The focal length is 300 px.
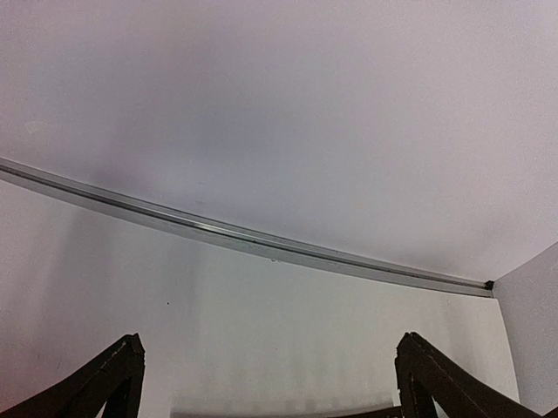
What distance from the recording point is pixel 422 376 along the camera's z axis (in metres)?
0.074

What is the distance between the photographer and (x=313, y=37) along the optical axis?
0.682 ft

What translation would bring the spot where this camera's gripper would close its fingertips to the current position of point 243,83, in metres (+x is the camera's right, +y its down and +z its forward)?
(-0.023, -0.157, 0.149)

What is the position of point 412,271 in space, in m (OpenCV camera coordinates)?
(0.268, 0.127, 0.509)

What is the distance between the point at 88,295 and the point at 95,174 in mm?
150

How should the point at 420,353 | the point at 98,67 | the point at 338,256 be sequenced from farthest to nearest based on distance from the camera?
the point at 338,256 → the point at 98,67 → the point at 420,353

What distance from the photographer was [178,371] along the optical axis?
24.7 cm

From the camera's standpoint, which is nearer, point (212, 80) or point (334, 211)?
point (212, 80)

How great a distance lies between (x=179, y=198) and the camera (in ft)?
1.174

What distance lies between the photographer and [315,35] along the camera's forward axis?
0.678ft

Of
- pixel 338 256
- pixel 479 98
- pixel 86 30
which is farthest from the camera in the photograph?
pixel 338 256

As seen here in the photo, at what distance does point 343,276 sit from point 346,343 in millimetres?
100

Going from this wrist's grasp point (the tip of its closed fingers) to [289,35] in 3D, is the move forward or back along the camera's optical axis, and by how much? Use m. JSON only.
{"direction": "forward", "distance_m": 0.114}

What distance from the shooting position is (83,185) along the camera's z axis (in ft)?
1.074

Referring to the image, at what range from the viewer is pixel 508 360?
1.531 feet

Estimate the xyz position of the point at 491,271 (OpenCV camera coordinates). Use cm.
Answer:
(53.4, 16.3, 57.1)

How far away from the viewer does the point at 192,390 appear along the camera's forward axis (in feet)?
0.790

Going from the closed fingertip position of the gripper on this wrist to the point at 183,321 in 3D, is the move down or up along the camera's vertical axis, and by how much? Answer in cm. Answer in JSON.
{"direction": "down", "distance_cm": 6.8}

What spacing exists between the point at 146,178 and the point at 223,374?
236mm

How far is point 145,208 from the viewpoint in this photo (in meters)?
0.352

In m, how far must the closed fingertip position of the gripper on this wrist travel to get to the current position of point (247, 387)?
0.221

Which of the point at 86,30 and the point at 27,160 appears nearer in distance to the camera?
the point at 86,30

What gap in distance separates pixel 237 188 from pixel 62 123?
218 millimetres

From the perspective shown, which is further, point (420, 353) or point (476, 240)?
point (476, 240)

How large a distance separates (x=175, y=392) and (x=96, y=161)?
26.6 cm

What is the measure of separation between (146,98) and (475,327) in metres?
0.685

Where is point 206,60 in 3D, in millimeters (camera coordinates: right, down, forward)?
(-54, -119, 224)
